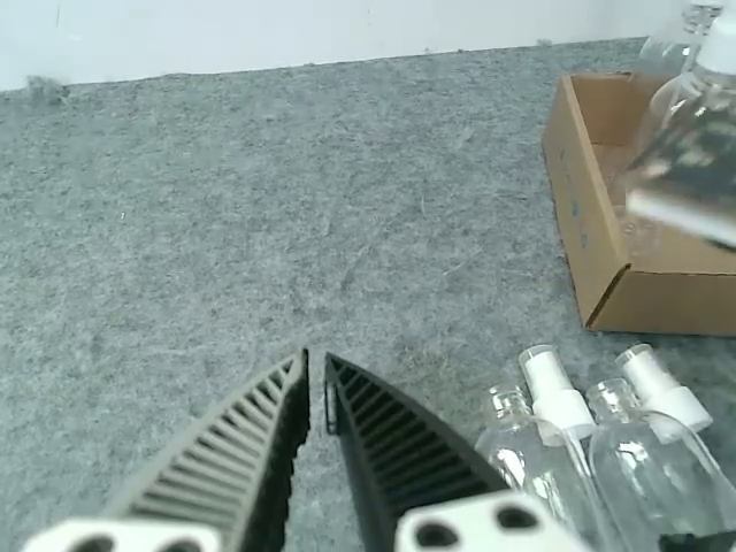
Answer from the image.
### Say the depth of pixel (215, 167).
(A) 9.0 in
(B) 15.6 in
B

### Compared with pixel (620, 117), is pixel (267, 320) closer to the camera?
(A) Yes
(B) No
A

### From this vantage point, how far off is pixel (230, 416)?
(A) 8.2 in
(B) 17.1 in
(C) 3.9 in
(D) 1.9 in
C

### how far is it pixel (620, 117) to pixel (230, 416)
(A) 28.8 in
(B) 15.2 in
B

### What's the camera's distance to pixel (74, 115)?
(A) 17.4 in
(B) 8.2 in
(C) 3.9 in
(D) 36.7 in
A

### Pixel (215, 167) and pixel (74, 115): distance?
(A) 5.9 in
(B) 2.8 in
A

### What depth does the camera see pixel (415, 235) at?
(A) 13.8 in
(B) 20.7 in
A

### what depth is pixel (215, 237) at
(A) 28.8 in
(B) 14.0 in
B

